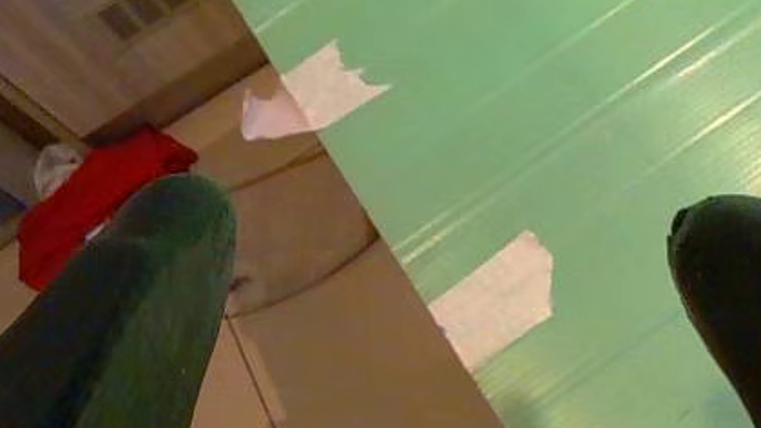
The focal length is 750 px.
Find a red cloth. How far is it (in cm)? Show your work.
Pixel: (53, 231)
Edge pixels: (20, 258), (169, 136)
Span in pixels = sqrt((169 - 20)^2 + (258 - 136)^2) = 193 px
True span: about 24.1 cm
Depth = focal length * true span / span in pixels = 750 * 24.1 / 193 = 93.7 cm
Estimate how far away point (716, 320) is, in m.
0.09
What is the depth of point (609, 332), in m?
0.25
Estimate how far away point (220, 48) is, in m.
0.96
